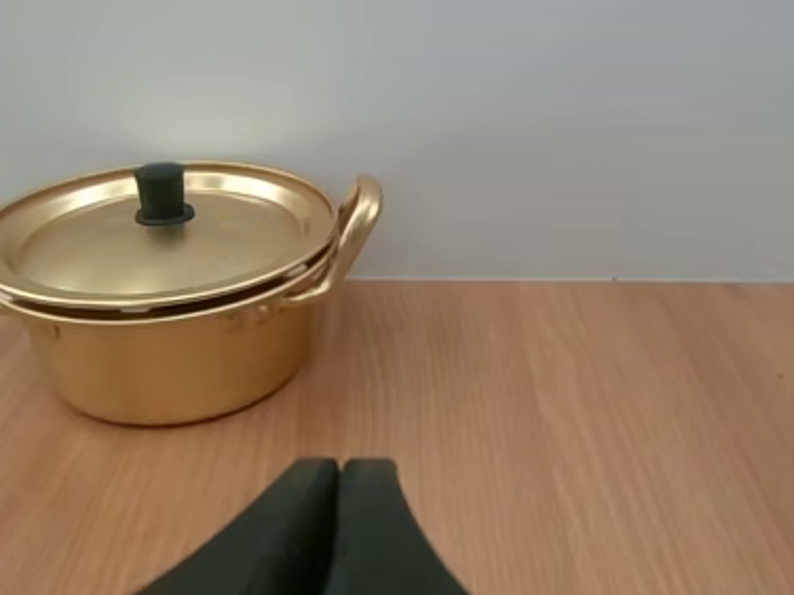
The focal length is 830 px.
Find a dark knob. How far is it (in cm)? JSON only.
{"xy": [163, 193], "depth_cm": 38.2}
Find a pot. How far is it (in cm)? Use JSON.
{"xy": [165, 353], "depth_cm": 34.6}
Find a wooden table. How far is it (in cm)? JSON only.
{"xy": [738, 496], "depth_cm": 33.9}
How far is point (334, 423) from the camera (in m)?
0.379
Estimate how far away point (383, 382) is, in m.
0.408
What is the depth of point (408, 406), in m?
0.392
